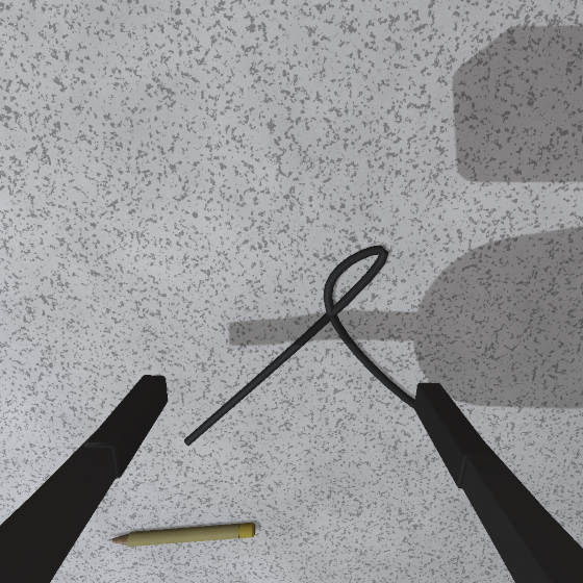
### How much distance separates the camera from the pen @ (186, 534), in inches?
7.5 in

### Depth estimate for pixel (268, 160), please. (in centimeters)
13.8 cm

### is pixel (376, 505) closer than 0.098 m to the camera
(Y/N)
N

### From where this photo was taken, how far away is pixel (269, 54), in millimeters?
127 mm

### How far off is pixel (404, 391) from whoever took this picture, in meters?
0.165 m

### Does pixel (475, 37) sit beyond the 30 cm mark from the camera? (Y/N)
N

